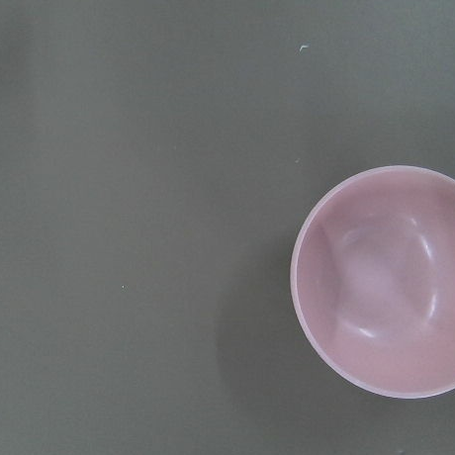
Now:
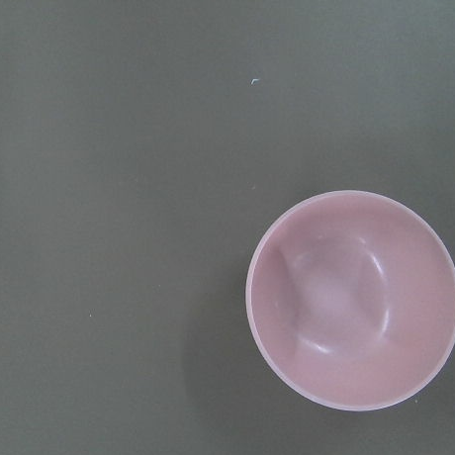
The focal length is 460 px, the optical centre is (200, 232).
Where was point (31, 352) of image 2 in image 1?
[62, 324]
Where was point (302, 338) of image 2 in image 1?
[343, 321]
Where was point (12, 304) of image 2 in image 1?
[43, 273]
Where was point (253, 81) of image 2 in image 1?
[302, 48]
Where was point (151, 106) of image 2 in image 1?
[192, 72]
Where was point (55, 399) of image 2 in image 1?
[86, 372]
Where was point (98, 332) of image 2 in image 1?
[131, 306]
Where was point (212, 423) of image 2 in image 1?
[246, 404]
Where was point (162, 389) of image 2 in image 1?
[196, 367]
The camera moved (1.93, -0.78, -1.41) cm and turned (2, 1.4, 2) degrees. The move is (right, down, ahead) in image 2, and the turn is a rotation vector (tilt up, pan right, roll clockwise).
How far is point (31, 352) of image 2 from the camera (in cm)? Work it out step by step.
Same point in image 1: (62, 324)
Lens distortion: small
Without the rotation = (62, 324) rotated by (-2, -1.4, -2) degrees = (52, 347)
Parallax in x = 52 - 31 = 21 px
Pixels from centre = 52 - 200 = -148 px
Depth = (focal length * move right - pixels from centre * move ahead) / parallax = (460 * 1.93 - (-148) * (-1.41)) / 21 = (887.8 - 208.68) / 21 = 679.12 / 21 = 32.3 cm
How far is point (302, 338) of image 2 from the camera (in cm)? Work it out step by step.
Same point in image 1: (343, 321)
Lens distortion: small
Without the rotation = (343, 321) rotated by (-2, -1.4, -2) degrees = (335, 332)
Parallax in x = 335 - 302 = 33 px
Pixels from centre = 335 - 200 = 135 px
Depth = (focal length * move right - pixels from centre * move ahead) / parallax = (460 * 1.93 - 135 * (-1.41)) / 33 = (887.8 - (-190.35)) / 33 = 1078.15 / 33 = 32.7 cm
